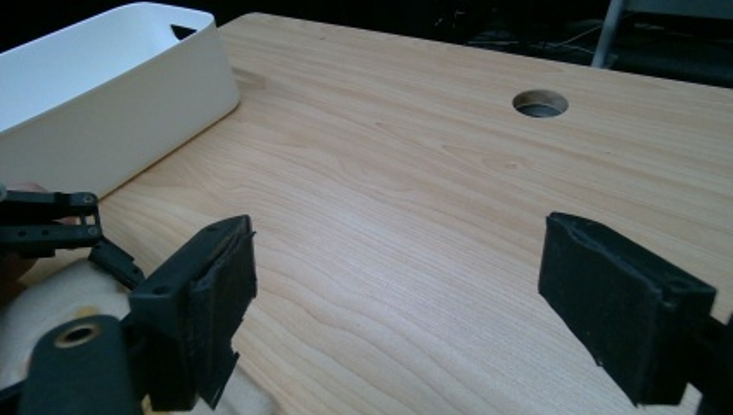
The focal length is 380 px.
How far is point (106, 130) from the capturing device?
32.9 centimetres

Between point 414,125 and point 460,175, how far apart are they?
84 mm

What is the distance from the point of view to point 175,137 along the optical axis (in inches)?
15.17

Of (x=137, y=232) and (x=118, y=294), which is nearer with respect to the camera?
(x=118, y=294)

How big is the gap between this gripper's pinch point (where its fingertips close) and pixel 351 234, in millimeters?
171

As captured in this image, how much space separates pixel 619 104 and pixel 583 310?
34.0 cm

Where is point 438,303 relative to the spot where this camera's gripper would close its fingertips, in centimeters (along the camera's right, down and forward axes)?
(3.6, 5.3, 12.1)

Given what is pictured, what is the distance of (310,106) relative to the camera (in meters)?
0.42

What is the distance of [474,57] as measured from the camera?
437 mm

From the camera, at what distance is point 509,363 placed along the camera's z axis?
203mm

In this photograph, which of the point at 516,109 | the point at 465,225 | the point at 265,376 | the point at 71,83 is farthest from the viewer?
the point at 71,83

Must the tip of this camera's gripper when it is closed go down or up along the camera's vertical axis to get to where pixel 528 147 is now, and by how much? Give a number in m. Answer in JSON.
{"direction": "up", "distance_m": 0.057}

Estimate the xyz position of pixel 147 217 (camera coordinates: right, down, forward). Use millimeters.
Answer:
(-192, 9, 329)

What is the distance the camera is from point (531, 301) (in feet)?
0.74

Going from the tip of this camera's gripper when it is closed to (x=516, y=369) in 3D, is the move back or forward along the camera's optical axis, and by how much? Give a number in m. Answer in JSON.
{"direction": "forward", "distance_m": 0.088}

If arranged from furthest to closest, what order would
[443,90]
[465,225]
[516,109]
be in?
[443,90], [516,109], [465,225]

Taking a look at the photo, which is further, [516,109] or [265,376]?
[516,109]

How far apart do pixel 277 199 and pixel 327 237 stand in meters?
0.07

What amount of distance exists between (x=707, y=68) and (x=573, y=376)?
1582 millimetres

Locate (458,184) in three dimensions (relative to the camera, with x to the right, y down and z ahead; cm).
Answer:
(7.4, -1.8, 30.1)

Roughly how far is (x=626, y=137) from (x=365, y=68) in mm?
286

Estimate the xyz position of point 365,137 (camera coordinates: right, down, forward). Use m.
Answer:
(0.000, -0.067, 0.361)

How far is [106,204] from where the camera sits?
0.35 m

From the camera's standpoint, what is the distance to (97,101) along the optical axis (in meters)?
0.31

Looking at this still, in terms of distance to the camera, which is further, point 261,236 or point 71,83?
point 71,83

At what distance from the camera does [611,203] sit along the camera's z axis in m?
0.27
